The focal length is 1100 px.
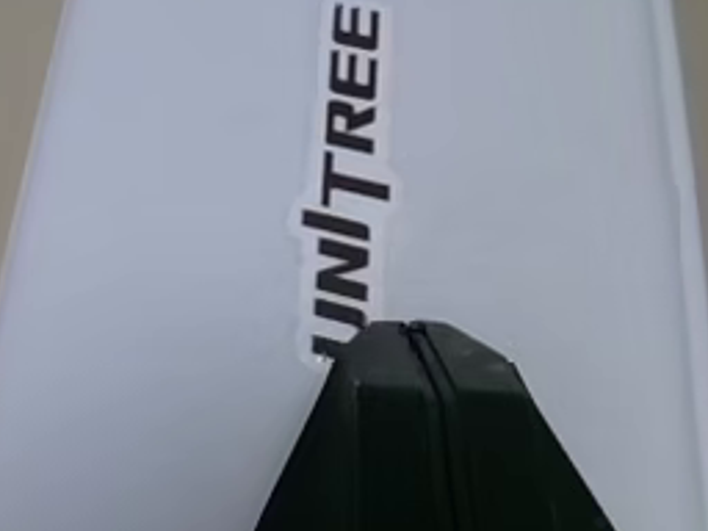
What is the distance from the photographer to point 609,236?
0.138m

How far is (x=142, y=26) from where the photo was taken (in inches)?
6.07

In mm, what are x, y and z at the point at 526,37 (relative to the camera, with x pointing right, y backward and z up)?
(23, -151, 31)

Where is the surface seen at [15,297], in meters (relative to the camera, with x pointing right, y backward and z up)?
(-0.043, -0.137, -0.004)

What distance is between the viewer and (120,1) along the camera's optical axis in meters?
0.156

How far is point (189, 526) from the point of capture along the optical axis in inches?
4.74

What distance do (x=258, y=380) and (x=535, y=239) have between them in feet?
0.126

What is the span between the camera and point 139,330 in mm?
133

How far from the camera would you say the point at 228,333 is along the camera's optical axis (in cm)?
13.3

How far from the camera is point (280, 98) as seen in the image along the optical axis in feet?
0.483

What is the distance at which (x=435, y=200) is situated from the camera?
0.458 ft

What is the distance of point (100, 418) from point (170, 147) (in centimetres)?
3.9

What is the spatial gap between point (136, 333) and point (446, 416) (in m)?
0.055

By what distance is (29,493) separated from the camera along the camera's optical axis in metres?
0.122

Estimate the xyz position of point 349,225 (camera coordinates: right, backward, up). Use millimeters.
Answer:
(-1, -139, 5)

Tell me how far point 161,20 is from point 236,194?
0.099ft

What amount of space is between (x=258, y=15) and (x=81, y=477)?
0.224ft

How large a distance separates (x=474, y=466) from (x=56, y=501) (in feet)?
0.187
